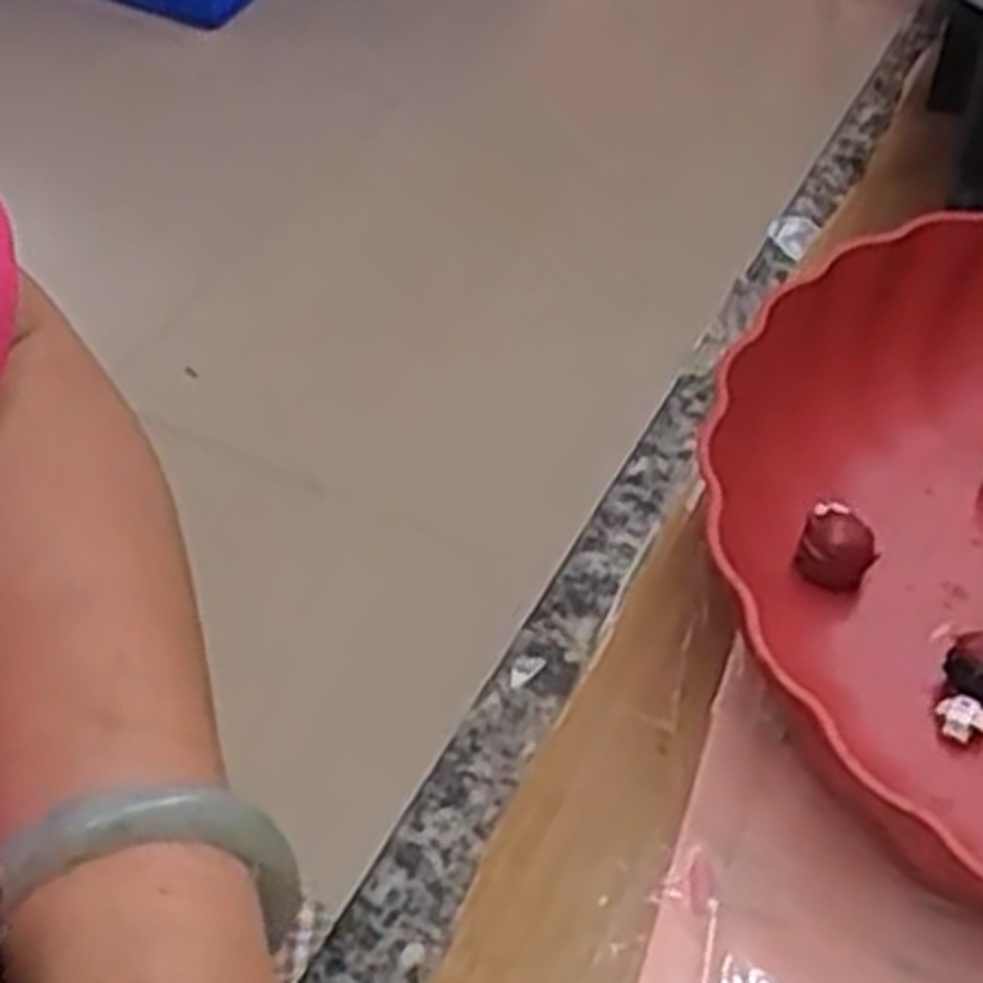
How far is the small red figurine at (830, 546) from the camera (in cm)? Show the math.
Endpoints: (835, 500), (835, 592)
Physical size ≈ 2.4 cm
Apparent size = 592 − 500 = 92 px
Focal length ≈ 1490 px
Depth = focal length × physical size / apparent size = 1490 × 2.4 / 92 = 38.9 cm
